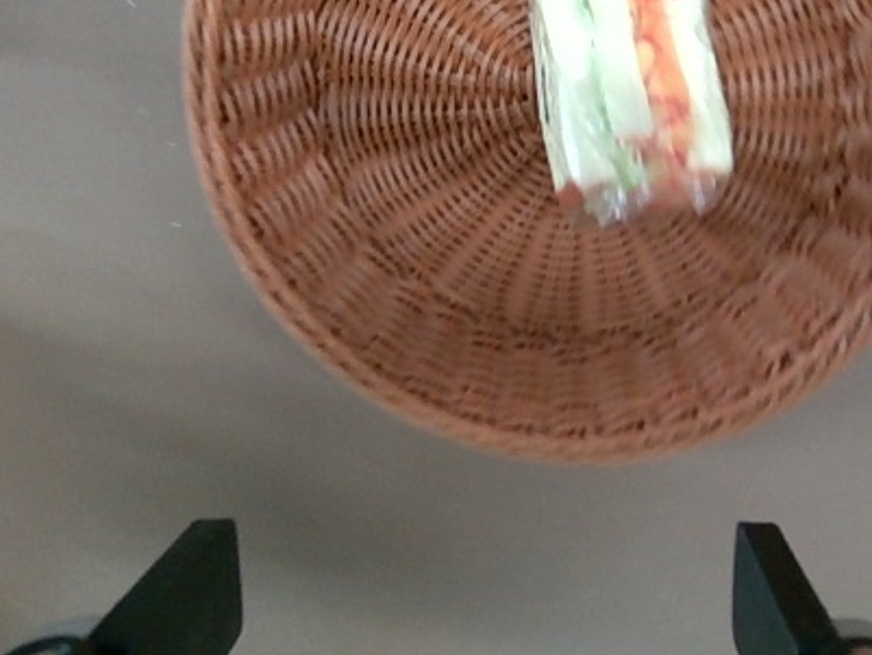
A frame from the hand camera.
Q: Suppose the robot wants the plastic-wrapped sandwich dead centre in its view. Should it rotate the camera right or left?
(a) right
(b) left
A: a
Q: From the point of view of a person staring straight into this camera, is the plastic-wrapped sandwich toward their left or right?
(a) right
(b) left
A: b
